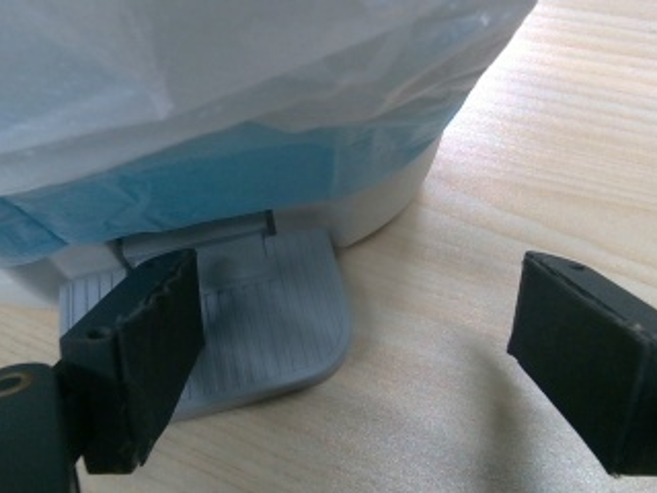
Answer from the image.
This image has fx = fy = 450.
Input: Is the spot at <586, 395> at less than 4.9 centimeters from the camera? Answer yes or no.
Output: no
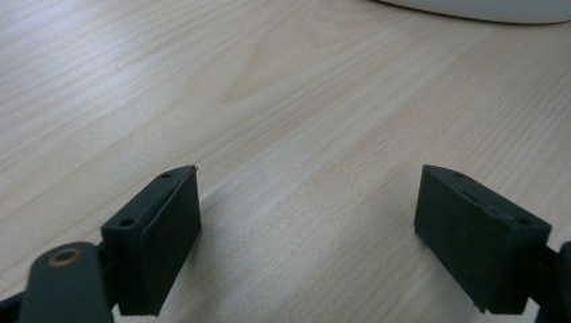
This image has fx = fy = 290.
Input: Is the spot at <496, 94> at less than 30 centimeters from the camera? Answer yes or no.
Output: yes
